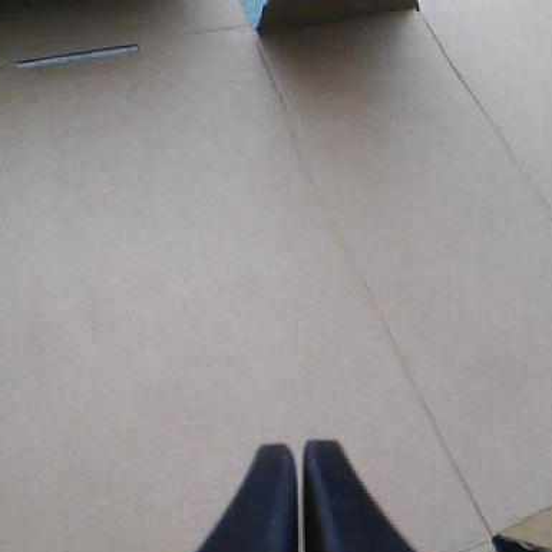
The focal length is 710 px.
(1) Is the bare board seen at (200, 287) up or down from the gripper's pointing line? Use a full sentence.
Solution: For pointing at the bare board seen at (200, 287), the required vertical shift in the tool frame is down.
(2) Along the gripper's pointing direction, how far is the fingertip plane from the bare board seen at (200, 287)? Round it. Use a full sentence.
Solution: The approach depth from the fingertips to the bare board seen at (200, 287) is about 0.19 m.
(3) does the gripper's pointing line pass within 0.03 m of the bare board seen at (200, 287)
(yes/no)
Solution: No.
